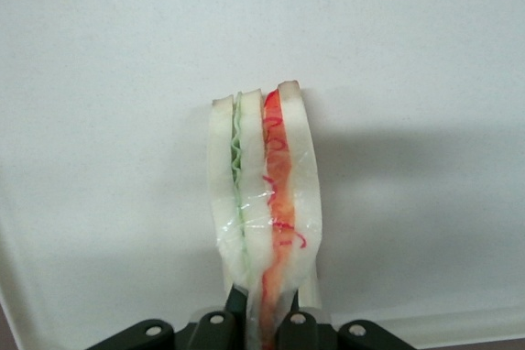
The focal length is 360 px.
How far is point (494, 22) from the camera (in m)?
0.199
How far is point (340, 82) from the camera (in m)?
0.206
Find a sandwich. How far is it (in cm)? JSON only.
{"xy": [266, 192], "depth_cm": 14.4}
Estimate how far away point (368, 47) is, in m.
0.201
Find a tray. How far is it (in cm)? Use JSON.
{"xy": [438, 91], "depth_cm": 20.8}
